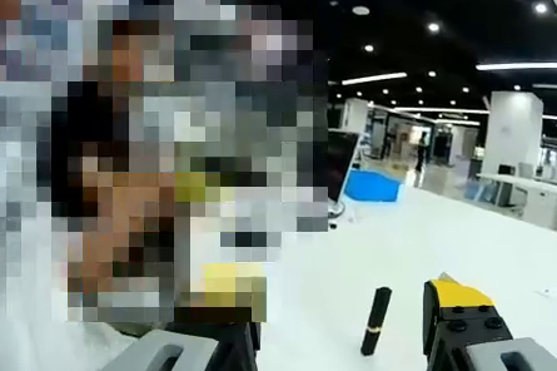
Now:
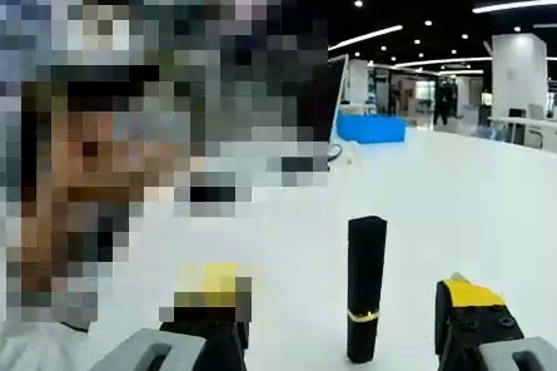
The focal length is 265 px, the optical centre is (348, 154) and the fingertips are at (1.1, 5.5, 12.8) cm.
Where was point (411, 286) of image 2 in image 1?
[405, 327]
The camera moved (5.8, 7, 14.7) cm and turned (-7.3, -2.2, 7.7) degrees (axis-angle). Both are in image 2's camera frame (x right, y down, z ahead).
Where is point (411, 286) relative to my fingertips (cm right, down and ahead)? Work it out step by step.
Same point in image 1: (405, 327)
Lens distortion: too large to triangulate
Depth by eye ~ 20.8 cm
Right of the camera ~ 5.5 cm
Down from the camera ~ 11.6 cm
From the fingertips = (right, down, depth) - fingertips = (5.5, 11.6, 20.8) - (1.1, 5.5, 12.8) = (4.4, 6.1, 8.0) cm
Between the fingers? no
